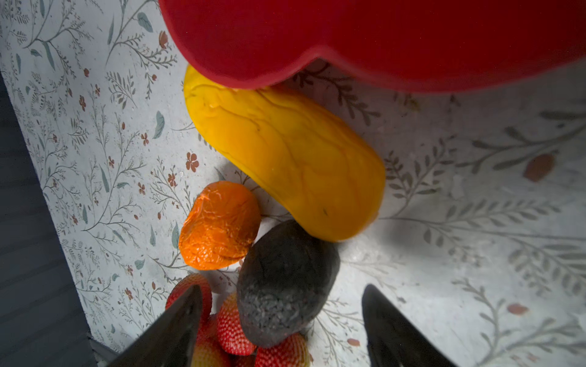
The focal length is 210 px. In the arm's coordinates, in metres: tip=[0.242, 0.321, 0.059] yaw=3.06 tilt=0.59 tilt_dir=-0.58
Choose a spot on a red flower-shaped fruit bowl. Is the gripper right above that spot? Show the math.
Red flower-shaped fruit bowl: pixel (243, 42)
Spot straight below the gripper: (280, 296)
Gap right in the picture ≈ -0.023 m
Gap up in the picture ≈ 0.105 m
Picture right, in the arm's axes = (cos(yaw), sin(yaw)) = (cos(3.06), sin(3.06)) = (-0.997, 0.082)
Picture up, in the arm's axes = (-sin(yaw), cos(yaw)) = (-0.082, -0.997)
Move = gap right × picture right + gap up × picture up = -0.023 × (-0.997, 0.082) + 0.105 × (-0.082, -0.997) = (0.014, -0.107) m
Target = tip + move = (0.242, 0.321) + (0.014, -0.107) = (0.256, 0.214) m
Length of the move = √(0.014² + (-0.107)²) = 0.108 m
Lined up (within 0.02 m)? 0.108 ≥ 0.02, so no
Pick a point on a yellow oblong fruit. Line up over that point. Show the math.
Yellow oblong fruit: pixel (283, 139)
Spot straight below the gripper: (280, 296)
Gap right in the picture ≈ 0.000 m
Gap up in the picture ≈ 0.066 m
Picture right, in the arm's axes = (cos(yaw), sin(yaw)) = (cos(3.06), sin(3.06)) = (-0.997, 0.082)
Picture up, in the arm's axes = (-sin(yaw), cos(yaw)) = (-0.082, -0.997)
Move = gap right × picture right + gap up × picture up = 0.000 × (-0.997, 0.082) + 0.066 × (-0.082, -0.997) = (-0.005, -0.066) m
Target = tip + move = (0.242, 0.321) + (-0.005, -0.066) = (0.237, 0.255) m
Length of the move = √((-0.005)² + (-0.066)²) = 0.066 m
Already lined up (within 0.02 m)? 0.066 ≥ 0.02, so no
